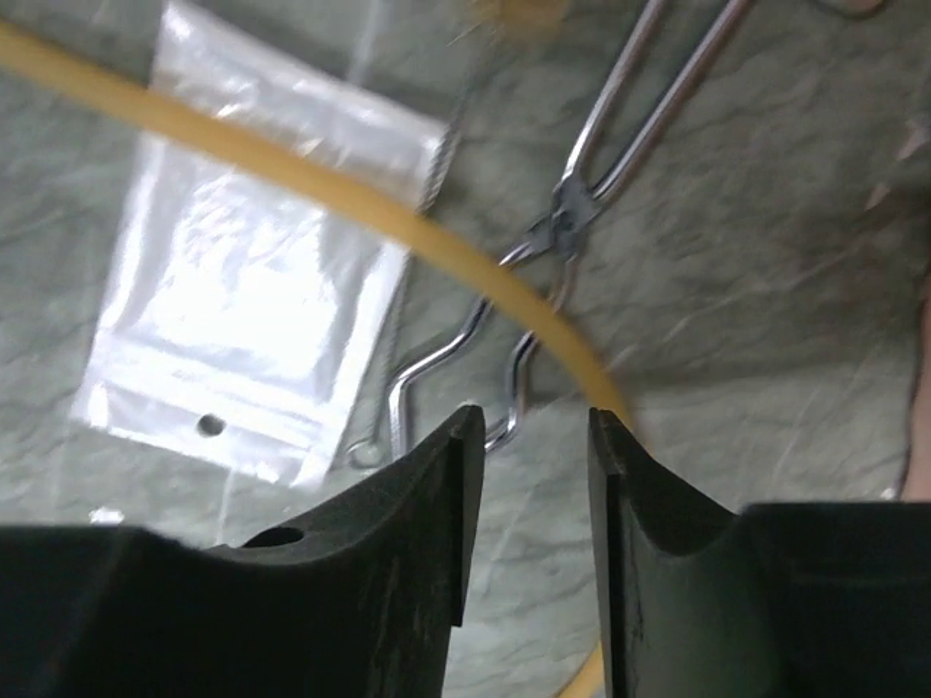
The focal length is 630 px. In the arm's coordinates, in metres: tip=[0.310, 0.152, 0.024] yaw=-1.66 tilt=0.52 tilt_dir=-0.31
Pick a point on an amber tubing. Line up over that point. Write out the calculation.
Amber tubing: at (368, 189)
Going straight down, the gripper lands at: (529, 393)
Error right in the picture: about -0.034 m
Error up in the picture: about 0.054 m
Picture right, in the arm's axes = (cos(yaw), sin(yaw)) = (cos(-1.66), sin(-1.66)) = (-0.089, -0.996)
Picture up, in the arm's axes = (-sin(yaw), cos(yaw)) = (0.996, -0.089)
Move = error right * picture right + error up * picture up = -0.034 * (-0.089, -0.996) + 0.054 * (0.996, -0.089) = (0.057, 0.029) m
Goal = tip + move = (0.310, 0.152) + (0.057, 0.029) = (0.367, 0.181) m
Distance to move = sqrt(0.057^2 + 0.029^2) = 0.064 m
Already lined up (within 0.02 m)? 0.064 >= 0.02, so no
